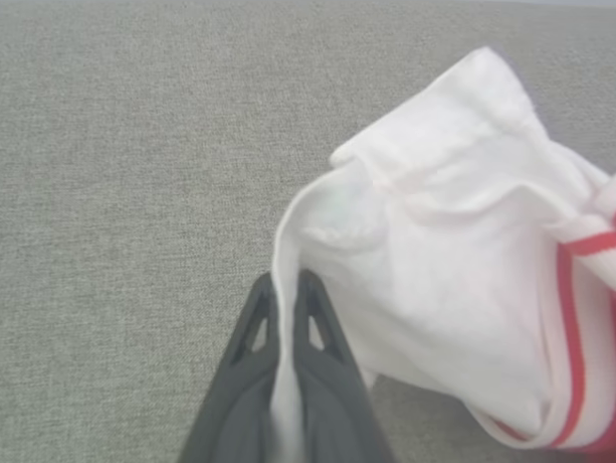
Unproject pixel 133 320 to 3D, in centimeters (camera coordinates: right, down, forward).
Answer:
(-6.7, 3.4, 18.6)

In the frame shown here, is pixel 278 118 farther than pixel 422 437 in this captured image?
Yes

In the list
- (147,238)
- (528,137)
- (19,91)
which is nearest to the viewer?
(528,137)

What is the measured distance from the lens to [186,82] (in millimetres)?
273

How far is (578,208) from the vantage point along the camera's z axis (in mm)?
106

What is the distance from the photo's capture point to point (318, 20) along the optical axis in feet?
1.082

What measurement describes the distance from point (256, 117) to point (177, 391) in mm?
146

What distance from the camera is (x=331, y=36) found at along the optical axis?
0.316 m

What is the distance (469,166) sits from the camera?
0.340 feet

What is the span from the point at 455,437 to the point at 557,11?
0.344 meters

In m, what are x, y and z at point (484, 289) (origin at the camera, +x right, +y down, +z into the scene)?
(0.039, 0.013, 0.109)

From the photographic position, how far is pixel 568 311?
11.0cm

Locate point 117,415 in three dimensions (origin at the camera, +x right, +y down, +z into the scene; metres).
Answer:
(-0.066, 0.063, 0.166)

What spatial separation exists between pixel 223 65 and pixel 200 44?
26 mm

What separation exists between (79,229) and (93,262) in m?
0.018

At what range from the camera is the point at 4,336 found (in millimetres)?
177

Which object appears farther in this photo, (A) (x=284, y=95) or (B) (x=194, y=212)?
(A) (x=284, y=95)

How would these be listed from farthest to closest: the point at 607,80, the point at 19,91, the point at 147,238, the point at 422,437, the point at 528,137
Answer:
the point at 607,80
the point at 19,91
the point at 147,238
the point at 422,437
the point at 528,137

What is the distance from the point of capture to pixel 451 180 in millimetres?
104

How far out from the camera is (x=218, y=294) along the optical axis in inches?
7.69

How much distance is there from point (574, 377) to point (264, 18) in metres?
0.288

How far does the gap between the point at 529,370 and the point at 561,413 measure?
13 mm
